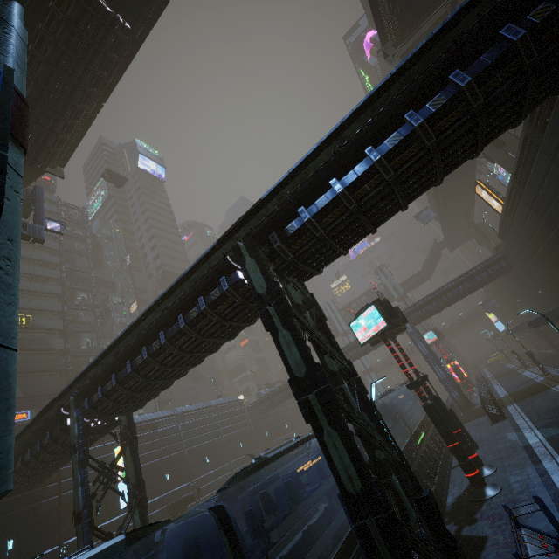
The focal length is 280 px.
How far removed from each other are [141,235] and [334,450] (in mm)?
72344

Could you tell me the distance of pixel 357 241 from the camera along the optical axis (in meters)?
10.6

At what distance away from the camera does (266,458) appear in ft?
32.1

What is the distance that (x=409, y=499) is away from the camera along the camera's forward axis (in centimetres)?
830

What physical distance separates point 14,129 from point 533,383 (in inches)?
1496

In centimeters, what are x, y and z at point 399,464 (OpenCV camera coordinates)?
(368, 566, 857)

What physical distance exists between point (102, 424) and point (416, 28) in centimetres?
3555

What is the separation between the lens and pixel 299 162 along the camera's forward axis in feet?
29.0

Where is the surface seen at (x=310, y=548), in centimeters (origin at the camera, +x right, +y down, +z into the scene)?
(96, 831, 865)

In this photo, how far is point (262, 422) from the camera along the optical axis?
43.9m

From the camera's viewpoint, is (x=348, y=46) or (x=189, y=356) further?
(x=348, y=46)

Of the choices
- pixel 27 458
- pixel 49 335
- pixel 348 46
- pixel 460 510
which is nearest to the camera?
pixel 460 510

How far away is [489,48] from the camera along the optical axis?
7352 mm

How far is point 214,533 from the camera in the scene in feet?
21.3

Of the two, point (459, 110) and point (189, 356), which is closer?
point (459, 110)

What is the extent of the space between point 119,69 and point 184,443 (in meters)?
35.9

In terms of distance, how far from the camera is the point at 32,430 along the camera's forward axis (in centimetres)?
1731

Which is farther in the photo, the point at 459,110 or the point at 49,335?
the point at 49,335

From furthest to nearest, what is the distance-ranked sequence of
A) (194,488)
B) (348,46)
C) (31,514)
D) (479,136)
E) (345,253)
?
(348,46)
(194,488)
(31,514)
(345,253)
(479,136)

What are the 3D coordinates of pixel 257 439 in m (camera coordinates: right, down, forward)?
(-3.28, 23.64, 41.22)

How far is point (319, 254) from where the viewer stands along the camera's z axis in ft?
33.7

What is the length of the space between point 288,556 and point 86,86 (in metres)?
26.1

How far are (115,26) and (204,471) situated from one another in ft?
132
